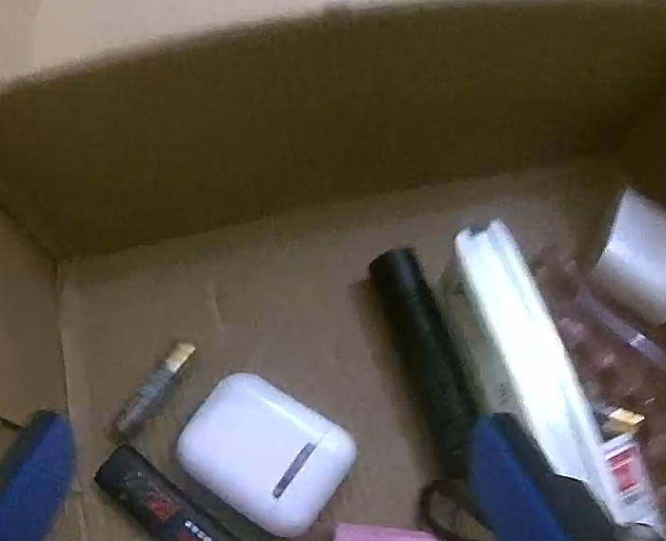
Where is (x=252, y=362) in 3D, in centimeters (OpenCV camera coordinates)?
(-2.9, 3.4, 21.5)

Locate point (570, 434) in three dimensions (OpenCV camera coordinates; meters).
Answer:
(0.073, 0.050, 0.164)

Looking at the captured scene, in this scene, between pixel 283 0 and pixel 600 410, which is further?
pixel 600 410

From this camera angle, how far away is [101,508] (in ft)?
0.62

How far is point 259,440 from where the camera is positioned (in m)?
0.18

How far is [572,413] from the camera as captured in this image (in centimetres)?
16.7

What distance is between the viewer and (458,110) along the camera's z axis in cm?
20.4

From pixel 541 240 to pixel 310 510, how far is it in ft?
0.47

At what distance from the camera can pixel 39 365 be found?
186 mm

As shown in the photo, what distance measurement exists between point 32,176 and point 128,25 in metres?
0.06

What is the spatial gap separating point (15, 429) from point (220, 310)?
0.09 meters

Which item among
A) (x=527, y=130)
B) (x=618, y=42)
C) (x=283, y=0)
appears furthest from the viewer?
(x=527, y=130)

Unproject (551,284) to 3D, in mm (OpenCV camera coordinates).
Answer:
(90, 6, 229)

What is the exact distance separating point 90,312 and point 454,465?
0.15 meters

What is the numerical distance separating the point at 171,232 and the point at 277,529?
0.12 metres

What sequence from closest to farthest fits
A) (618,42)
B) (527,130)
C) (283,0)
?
(283,0) < (618,42) < (527,130)

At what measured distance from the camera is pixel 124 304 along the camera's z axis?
221 mm

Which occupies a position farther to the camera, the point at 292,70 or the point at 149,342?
the point at 149,342

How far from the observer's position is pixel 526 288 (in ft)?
0.60

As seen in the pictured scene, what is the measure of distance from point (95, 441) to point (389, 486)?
10.9cm

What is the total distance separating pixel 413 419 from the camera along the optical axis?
20.8 centimetres

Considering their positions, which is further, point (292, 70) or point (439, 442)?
point (439, 442)

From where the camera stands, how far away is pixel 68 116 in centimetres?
15.5
